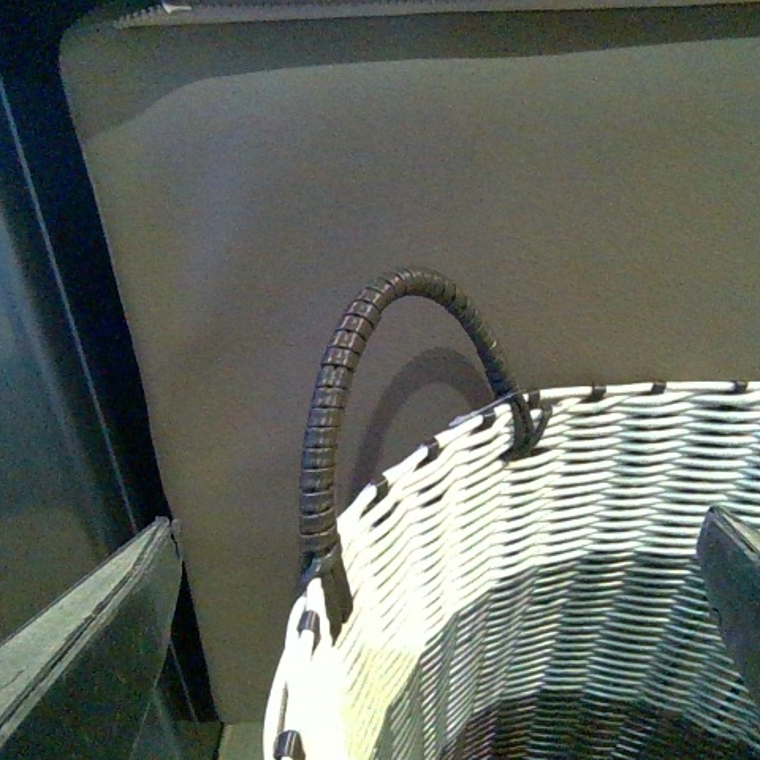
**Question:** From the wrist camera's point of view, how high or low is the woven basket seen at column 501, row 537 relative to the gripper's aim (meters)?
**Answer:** 0.164 meters down

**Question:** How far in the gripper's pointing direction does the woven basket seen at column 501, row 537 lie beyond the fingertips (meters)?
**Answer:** About 0.171 meters

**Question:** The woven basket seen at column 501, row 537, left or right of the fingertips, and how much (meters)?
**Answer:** 0.059 meters to the right

